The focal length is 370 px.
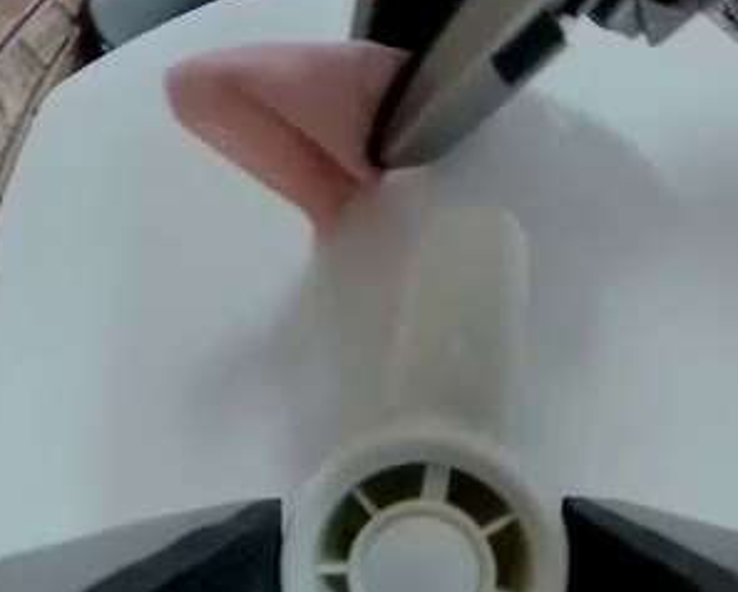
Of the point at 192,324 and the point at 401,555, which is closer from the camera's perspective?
the point at 401,555

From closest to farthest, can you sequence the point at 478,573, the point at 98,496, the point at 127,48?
the point at 478,573, the point at 98,496, the point at 127,48

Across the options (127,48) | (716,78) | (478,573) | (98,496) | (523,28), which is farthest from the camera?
(127,48)

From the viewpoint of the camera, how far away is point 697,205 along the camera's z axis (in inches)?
5.25

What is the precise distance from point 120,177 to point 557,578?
0.908 feet

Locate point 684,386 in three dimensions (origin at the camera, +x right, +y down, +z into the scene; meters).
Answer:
(0.116, 0.033, 0.107)

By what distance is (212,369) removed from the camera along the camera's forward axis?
147mm

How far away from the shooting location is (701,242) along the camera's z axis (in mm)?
127

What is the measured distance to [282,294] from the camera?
154 millimetres

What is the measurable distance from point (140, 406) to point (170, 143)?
156mm

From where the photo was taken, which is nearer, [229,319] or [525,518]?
[525,518]

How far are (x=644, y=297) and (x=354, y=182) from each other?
12.5cm

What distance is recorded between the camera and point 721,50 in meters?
0.173

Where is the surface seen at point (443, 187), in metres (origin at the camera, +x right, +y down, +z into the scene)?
(0.032, -0.048, 0.160)

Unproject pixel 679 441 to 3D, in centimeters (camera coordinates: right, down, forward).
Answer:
(11.0, 5.2, 10.0)

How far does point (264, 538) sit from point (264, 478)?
0.198 feet

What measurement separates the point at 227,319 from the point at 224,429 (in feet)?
0.147

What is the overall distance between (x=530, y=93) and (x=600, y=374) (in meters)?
0.150

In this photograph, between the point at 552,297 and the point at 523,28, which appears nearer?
the point at 523,28

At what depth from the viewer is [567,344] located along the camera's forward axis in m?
0.123

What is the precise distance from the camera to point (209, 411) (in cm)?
14.0

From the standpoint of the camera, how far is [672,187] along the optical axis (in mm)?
139

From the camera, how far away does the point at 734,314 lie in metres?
0.112
